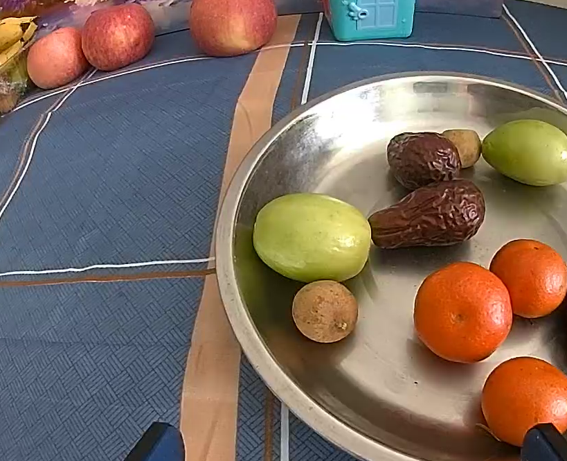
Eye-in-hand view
What is the distance between the camera and the spot at (406, 375)?

Roughly 15.5 cm

The spot at (221, 389) is how far from the camera?

Roughly 16.5 cm

In this photo, does the spot at (68, 326) lie less than 9 cm from the point the shot was taken from? Reply YES or NO.

NO

Is the gap between the camera and the spot at (459, 229) smaller than 10 cm? Reply YES or NO.

NO

Please tell me the depth of the spot at (3, 247) as seen from the camera.

Roughly 24.9 cm

When you look at this photo, can you tell me which of the two, the spot at (565, 172) or the spot at (544, 454), is positioned farther away from the camera that took it?

The spot at (565, 172)

If I drew a straight line from the spot at (565, 172) to the spot at (459, 229), how long would it be?

Roughly 7.8 cm

